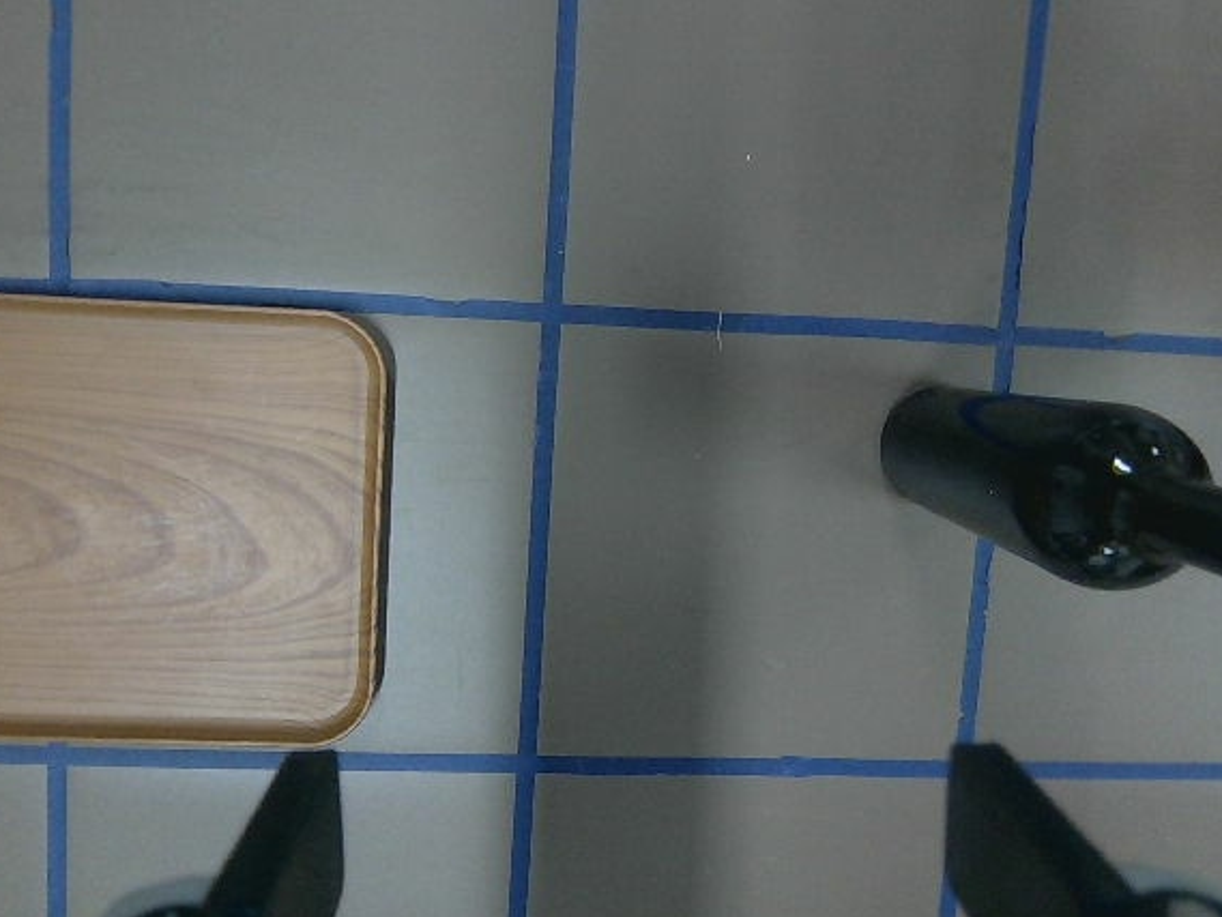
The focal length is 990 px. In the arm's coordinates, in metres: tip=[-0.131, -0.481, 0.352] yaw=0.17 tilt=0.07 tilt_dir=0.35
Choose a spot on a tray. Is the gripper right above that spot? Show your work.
Tray: at (127, 495)
Where the gripper would land: (535, 460)
Error right in the image ≈ -0.206 m
Error up in the image ≈ -0.013 m
Image right, in the arm's axes = (cos(yaw), sin(yaw)) = (cos(0.17), sin(0.17)) = (0.986, 0.169)
Image up, in the arm's axes = (-sin(yaw), cos(yaw)) = (-0.169, 0.986)
Move = error right × image right + error up × image up = -0.206 × (0.986, 0.169) + (-0.013) × (-0.169, 0.986) = (-0.201, -0.048) m
Goal = tip + move = (-0.131, -0.481) + (-0.201, -0.048) = (-0.332, -0.529) m
Distance to move = √((-0.201)² + (-0.048)²) = 0.207 m
Lined up (within 0.02 m)? 0.207 ≥ 0.02, so no
